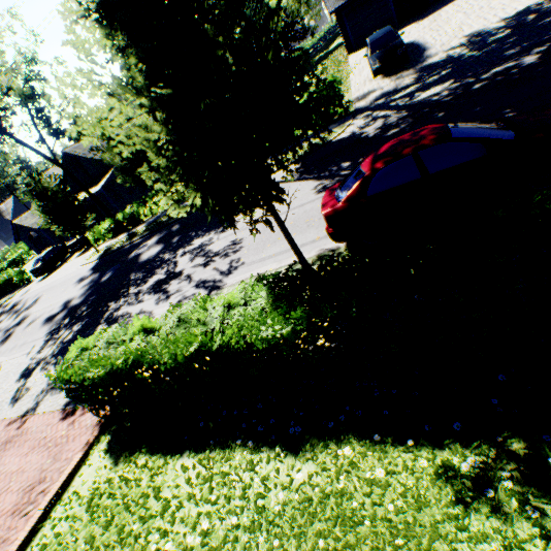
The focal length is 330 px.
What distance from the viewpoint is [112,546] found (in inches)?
176

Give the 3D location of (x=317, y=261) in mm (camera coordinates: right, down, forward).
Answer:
(997, -334, 8198)

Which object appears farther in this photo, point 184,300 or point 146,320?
point 184,300

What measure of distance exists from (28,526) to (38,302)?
20.0 metres

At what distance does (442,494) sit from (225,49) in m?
7.38

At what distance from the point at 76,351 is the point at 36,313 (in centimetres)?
1625

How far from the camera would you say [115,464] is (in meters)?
6.08

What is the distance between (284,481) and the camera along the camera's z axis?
4161 millimetres

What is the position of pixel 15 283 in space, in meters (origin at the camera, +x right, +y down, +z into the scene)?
(-25.53, 0.76, 30.94)

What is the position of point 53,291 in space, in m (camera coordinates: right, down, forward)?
(-15.45, 1.11, 21.97)

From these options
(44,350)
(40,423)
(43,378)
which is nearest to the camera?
(40,423)

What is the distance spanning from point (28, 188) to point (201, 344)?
897 inches

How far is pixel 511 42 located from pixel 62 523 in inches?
791

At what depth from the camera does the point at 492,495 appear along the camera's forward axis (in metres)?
3.18

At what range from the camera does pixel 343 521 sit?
352cm

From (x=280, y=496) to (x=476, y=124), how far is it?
7452 mm

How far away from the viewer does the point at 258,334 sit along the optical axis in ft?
15.0

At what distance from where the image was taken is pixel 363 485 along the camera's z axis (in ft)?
12.4

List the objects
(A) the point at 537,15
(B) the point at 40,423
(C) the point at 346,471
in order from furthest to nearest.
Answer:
(A) the point at 537,15 > (B) the point at 40,423 > (C) the point at 346,471

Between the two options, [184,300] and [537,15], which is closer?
[184,300]

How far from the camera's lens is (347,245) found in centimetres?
812

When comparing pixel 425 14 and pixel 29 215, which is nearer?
pixel 425 14

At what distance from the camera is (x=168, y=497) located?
4784 mm
